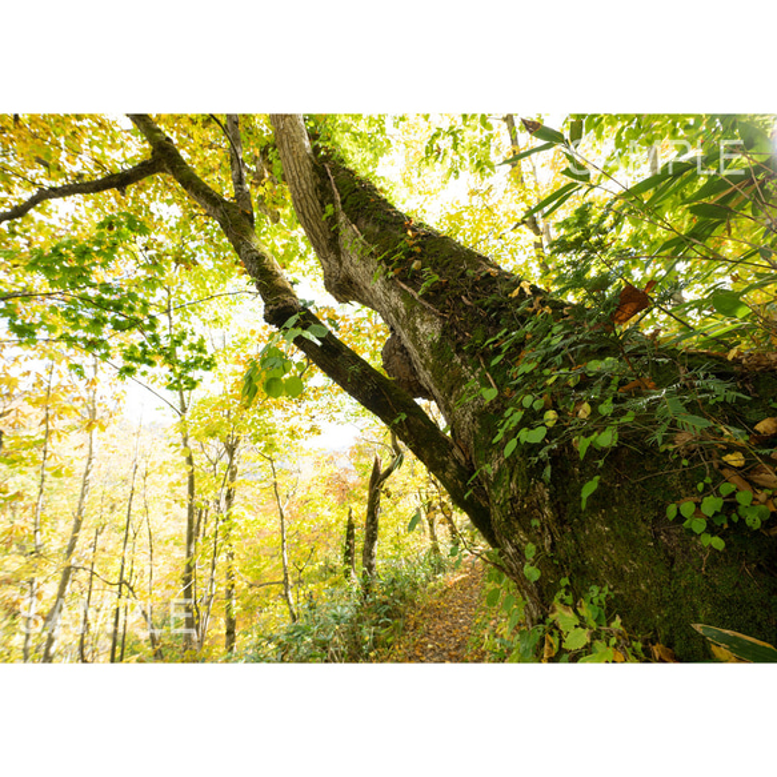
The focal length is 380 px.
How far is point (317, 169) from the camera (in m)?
2.564
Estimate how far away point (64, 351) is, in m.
2.690
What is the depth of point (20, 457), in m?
2.317
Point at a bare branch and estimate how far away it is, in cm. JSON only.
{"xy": [239, 167], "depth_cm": 264.0}
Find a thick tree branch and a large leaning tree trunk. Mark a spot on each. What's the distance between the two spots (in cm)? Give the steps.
Thick tree branch: at (327, 347), depth ≈ 184.9 cm
Large leaning tree trunk: at (475, 397), depth ≈ 151.1 cm
Gap across the image ≈ 68.0 cm
Depth gap = 184.9 − 151.1 = 33.8 cm
Total distance = √(gap across the image² + depth gap²) = √(68.0² + 33.8²) = 75.9 cm
